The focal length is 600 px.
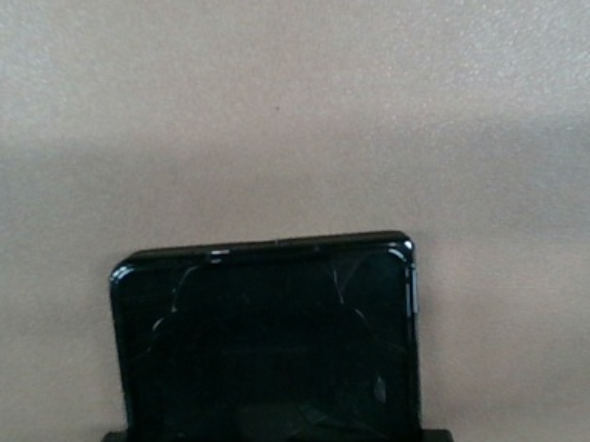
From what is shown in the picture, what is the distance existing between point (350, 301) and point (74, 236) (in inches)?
2.62

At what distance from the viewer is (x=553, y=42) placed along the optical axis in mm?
139

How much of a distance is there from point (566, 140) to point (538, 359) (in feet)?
0.184

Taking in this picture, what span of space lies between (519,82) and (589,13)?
2.3 cm

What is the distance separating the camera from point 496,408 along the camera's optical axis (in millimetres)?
153

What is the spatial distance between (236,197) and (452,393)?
74 millimetres

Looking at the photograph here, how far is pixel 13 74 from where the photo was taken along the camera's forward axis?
0.136 meters

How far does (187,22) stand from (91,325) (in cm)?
7.5

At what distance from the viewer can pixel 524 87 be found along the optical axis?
14.0 cm

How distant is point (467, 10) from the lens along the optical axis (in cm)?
13.7

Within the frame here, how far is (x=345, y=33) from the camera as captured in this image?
137 millimetres

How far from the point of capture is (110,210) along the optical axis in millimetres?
142

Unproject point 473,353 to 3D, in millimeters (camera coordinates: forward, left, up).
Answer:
(150, -46, -34)

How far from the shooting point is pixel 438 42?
138 millimetres

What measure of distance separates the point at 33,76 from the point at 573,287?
0.139 meters

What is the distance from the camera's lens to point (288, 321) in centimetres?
14.0

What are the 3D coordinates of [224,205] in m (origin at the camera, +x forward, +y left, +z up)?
(0.143, 0.017, 0.004)

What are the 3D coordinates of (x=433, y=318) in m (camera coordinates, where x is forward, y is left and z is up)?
(0.148, -0.035, -0.024)
